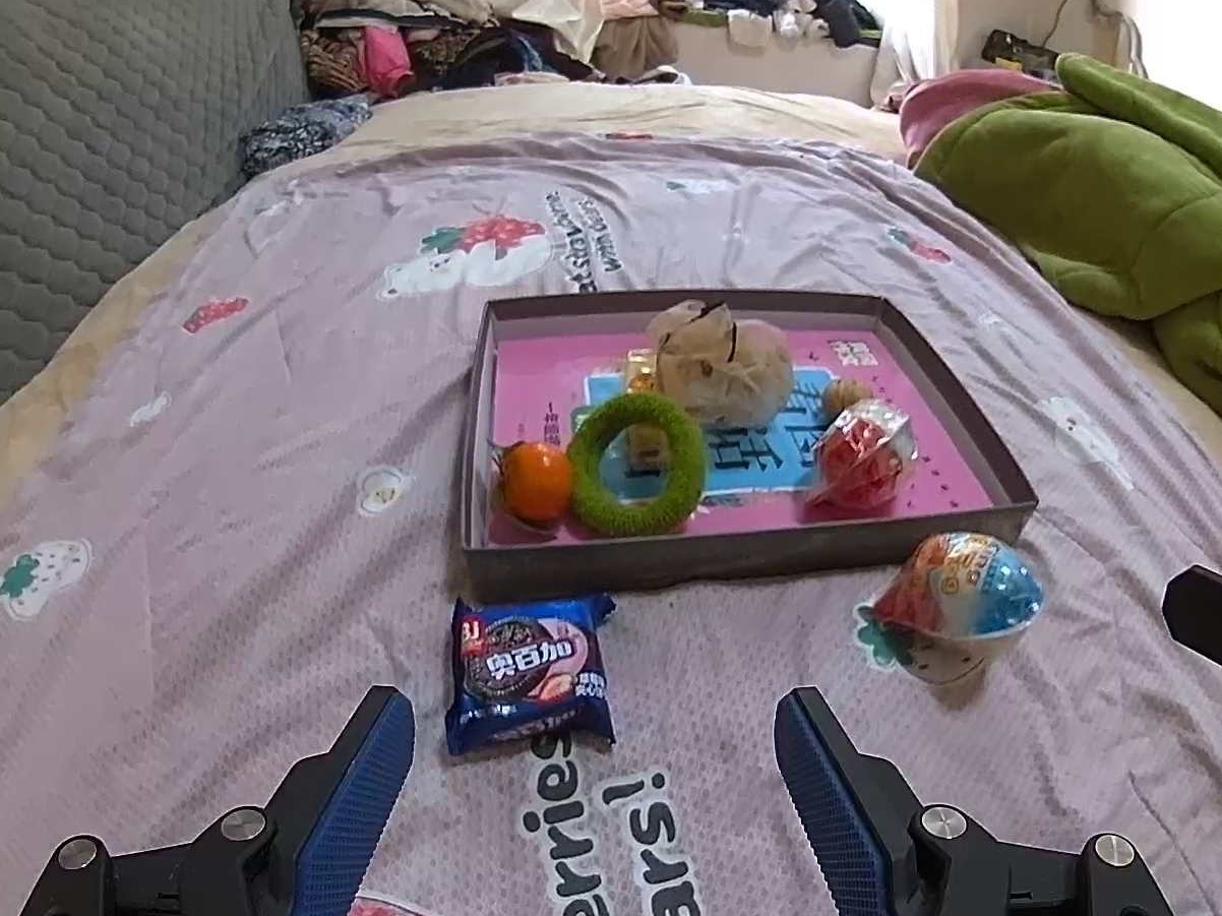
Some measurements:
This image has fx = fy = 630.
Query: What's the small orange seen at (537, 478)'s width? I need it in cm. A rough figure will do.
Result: 3 cm
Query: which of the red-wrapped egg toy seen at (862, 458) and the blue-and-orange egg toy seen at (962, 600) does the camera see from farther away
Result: The red-wrapped egg toy
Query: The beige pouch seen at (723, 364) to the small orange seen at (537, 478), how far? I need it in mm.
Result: 113 mm
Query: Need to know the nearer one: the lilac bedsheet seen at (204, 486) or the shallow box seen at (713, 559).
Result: The shallow box
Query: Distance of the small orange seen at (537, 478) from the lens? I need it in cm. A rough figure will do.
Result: 29 cm
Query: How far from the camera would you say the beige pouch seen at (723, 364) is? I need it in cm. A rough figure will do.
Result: 31 cm
